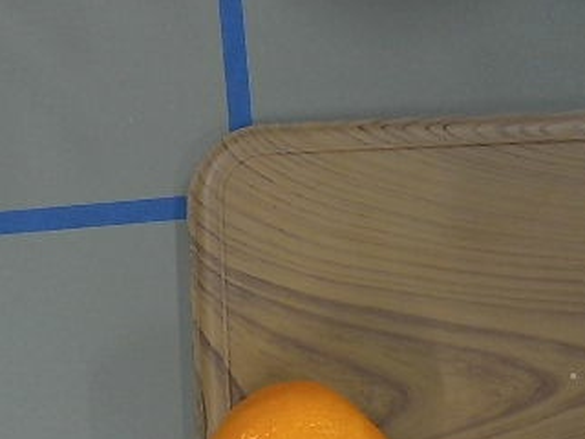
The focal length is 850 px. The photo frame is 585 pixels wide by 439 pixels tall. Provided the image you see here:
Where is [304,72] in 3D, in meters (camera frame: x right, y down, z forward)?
(0.005, -0.062, 0.371)

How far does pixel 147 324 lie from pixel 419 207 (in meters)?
0.123

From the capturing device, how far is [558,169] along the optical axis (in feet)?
1.193

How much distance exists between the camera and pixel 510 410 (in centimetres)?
35.1

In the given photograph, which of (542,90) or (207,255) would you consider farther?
(542,90)

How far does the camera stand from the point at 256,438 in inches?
11.49

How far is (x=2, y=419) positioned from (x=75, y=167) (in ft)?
0.365

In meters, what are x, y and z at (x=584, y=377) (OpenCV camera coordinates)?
(0.117, 0.064, 0.354)

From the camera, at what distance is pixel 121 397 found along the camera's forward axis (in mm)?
346

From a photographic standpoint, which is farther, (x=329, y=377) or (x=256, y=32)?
(x=256, y=32)

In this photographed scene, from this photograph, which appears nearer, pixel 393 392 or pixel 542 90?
pixel 393 392

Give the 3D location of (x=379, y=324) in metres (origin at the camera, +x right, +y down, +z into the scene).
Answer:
(0.035, 0.043, 0.352)

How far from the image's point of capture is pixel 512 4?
38.2cm

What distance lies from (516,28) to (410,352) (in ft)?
0.476

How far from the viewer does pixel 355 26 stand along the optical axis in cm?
37.6

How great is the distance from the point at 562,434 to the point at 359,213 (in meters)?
0.121

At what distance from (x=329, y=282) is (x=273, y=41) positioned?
106 millimetres

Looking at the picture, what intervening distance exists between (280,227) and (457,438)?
11.2 centimetres

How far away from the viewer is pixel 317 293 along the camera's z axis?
0.351 m

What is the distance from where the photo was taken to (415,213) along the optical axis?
1.176ft

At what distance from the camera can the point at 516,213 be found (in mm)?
361
